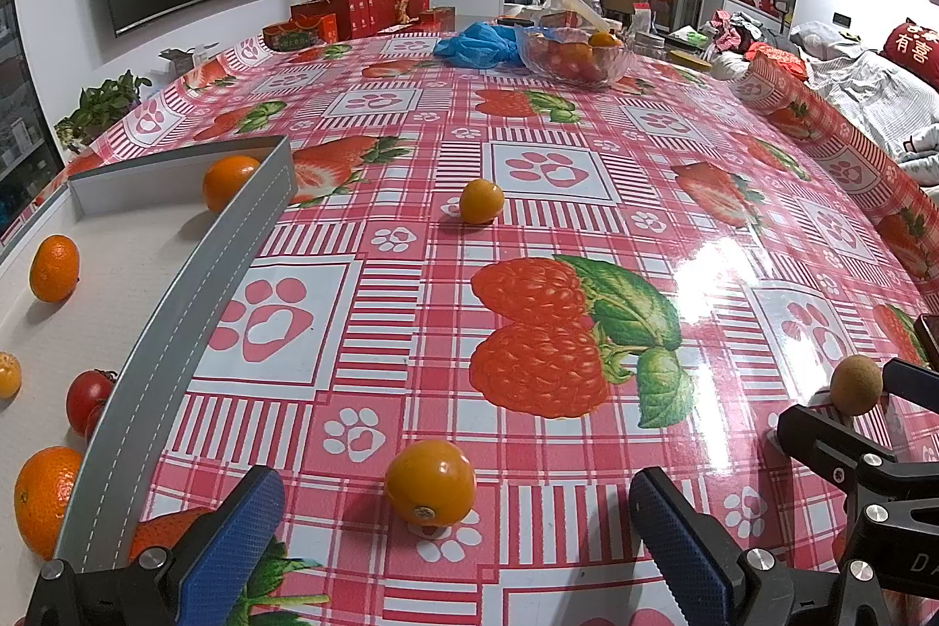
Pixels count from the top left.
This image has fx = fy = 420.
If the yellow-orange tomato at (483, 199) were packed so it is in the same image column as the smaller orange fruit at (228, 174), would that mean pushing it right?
no
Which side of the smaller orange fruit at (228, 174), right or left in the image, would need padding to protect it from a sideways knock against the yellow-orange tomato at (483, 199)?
right
